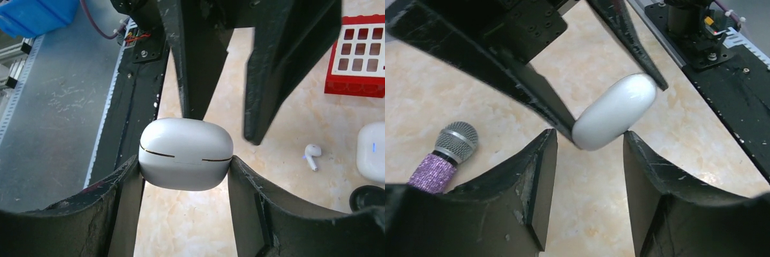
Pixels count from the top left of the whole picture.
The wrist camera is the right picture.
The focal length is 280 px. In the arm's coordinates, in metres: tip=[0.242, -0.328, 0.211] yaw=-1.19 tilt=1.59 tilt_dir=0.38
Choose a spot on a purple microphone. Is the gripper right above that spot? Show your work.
Purple microphone: pixel (442, 160)
Spot straight below the gripper: (620, 241)
Error right in the picture ≈ -0.208 m
Error up in the picture ≈ 0.086 m
Picture right, in the arm's axes = (cos(yaw), sin(yaw)) = (cos(-1.19), sin(-1.19)) = (0.372, -0.928)
Picture up, in the arm's axes = (-sin(yaw), cos(yaw)) = (0.928, 0.372)
Move = error right * picture right + error up * picture up = -0.208 * (0.372, -0.928) + 0.086 * (0.928, 0.372) = (0.002, 0.225) m
New position = tip + move = (0.242, -0.328) + (0.002, 0.225) = (0.244, -0.103) m
Length of the move = sqrt(0.002^2 + 0.225^2) = 0.225 m
Lined up (within 0.02 m)? 0.225 >= 0.02, so no
